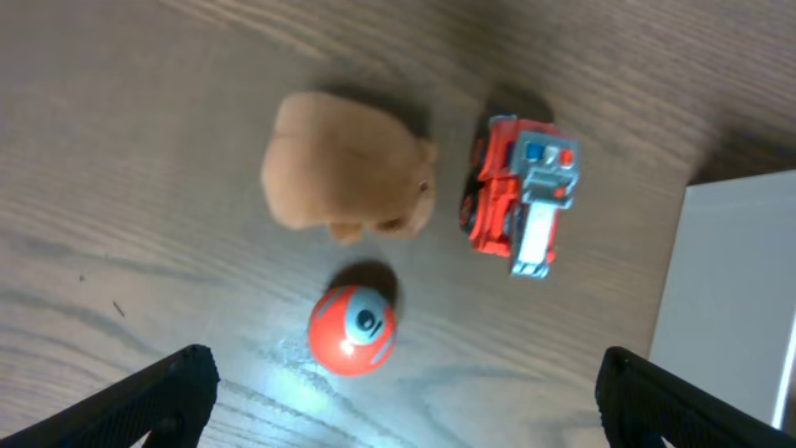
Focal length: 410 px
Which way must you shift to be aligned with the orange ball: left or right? Left.
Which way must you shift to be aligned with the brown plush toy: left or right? Left.
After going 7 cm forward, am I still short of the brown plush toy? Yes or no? Yes.
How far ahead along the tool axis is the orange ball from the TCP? 12 cm.
